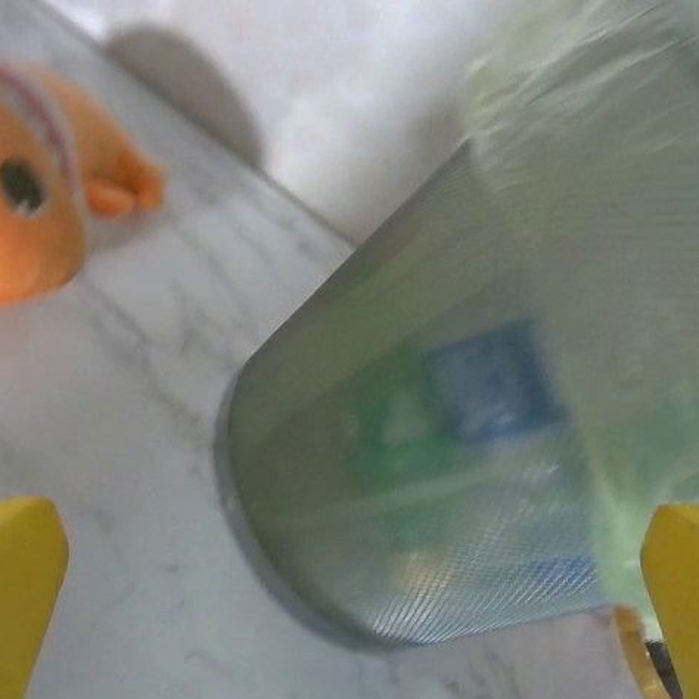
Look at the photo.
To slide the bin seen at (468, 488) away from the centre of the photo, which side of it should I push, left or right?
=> left
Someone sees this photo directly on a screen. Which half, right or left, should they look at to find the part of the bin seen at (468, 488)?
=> right
